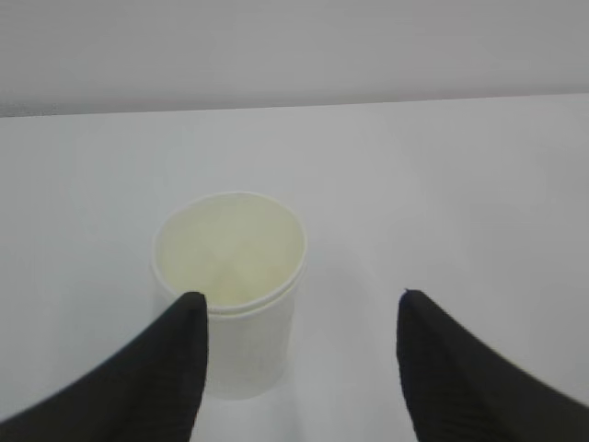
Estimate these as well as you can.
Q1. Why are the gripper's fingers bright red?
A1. The gripper's fingers are black, not bright red.

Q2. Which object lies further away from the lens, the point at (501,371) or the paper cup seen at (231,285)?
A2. paper cup seen at (231,285)

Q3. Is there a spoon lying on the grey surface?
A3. No, there isn't one.

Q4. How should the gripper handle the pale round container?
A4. Close the fingers gently around its sides so it isn't crushed or tipped over.

